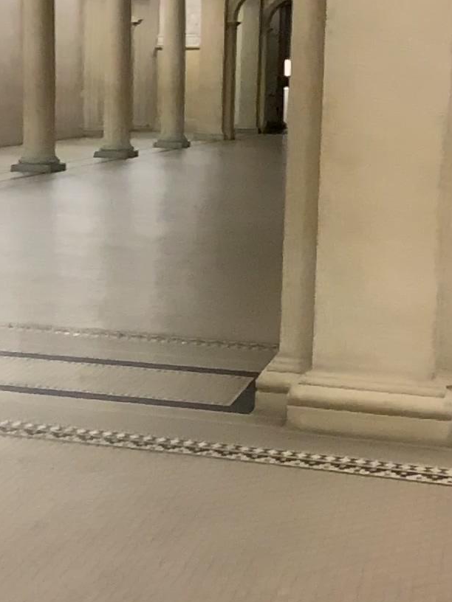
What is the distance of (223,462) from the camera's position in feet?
15.9

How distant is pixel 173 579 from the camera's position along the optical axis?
3.69 m

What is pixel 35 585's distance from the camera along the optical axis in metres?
3.60

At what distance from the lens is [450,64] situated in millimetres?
5018

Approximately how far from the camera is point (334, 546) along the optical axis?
400 centimetres
